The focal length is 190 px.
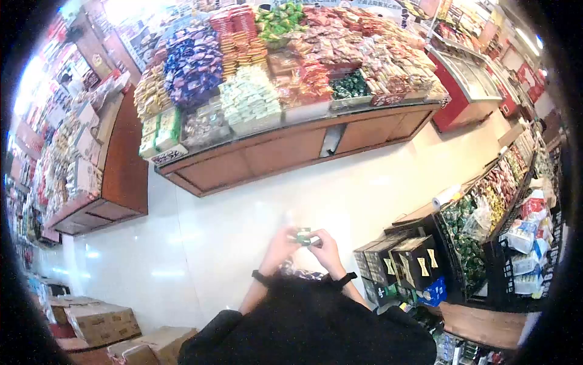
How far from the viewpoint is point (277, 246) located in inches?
19.31

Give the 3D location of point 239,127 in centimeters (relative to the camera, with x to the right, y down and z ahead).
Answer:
(-27.5, -28.2, 97.6)

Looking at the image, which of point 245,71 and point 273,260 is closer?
point 273,260

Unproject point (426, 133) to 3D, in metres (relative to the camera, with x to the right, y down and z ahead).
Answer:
(1.765, -0.579, 1.885)

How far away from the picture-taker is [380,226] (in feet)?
6.726

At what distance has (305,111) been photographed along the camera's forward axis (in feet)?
3.395

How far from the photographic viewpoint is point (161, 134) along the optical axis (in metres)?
0.877

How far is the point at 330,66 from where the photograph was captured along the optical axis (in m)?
0.970

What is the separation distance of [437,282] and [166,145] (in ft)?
5.820

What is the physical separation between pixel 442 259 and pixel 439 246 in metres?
0.081

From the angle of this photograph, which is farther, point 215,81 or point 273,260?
point 215,81

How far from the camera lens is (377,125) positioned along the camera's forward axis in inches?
56.24

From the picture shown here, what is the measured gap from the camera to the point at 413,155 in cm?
195.9

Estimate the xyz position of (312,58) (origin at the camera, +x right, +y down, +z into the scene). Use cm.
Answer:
(13.3, -70.6, 92.7)

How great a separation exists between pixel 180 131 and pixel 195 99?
214 mm

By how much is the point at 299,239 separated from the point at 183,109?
103.1cm

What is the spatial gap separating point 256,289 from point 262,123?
0.854 m

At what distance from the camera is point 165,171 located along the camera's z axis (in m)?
1.122

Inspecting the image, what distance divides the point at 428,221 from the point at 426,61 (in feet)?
4.089

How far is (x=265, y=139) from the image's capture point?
4.078 feet
